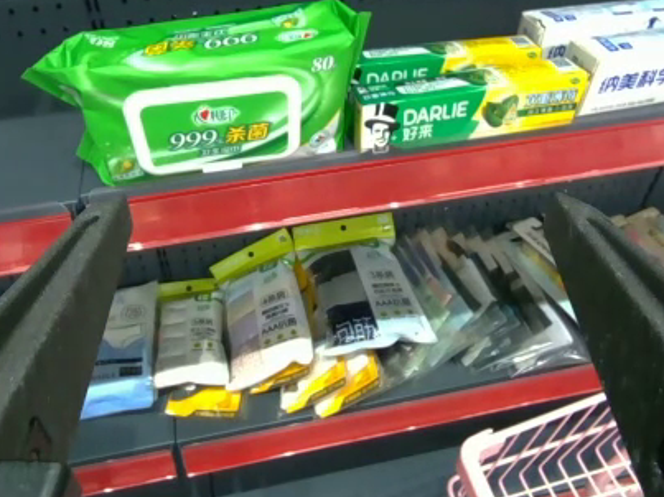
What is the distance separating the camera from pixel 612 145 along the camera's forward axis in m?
0.488

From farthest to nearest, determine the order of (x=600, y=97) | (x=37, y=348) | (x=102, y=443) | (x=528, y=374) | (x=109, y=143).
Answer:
1. (x=528, y=374)
2. (x=102, y=443)
3. (x=600, y=97)
4. (x=109, y=143)
5. (x=37, y=348)

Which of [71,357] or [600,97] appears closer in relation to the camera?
[71,357]

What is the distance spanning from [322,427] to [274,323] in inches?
7.80

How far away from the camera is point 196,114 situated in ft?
1.160

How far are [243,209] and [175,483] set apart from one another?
586 mm

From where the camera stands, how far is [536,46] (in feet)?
1.547

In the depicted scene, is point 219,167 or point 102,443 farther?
point 102,443

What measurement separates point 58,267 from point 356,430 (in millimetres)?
843

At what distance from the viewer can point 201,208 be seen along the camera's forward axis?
408 millimetres

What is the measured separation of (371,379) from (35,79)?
0.634 meters

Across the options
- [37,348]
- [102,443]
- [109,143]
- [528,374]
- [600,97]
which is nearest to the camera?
[37,348]

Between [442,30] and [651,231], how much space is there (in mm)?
655

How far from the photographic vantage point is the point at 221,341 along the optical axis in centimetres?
78.3

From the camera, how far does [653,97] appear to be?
0.490 m

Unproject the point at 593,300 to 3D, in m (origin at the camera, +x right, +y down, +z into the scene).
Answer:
(0.052, 0.010, 0.111)

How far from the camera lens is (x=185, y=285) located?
2.800 feet

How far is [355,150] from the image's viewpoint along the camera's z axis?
42.9cm

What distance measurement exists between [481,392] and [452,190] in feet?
1.935

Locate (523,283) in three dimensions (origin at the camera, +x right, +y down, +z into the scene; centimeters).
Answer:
(36.6, 6.8, 107.1)

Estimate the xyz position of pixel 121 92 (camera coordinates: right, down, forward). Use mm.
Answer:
(-134, -99, 331)

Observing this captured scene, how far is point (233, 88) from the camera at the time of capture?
1.135ft

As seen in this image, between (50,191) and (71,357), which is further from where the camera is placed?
(50,191)
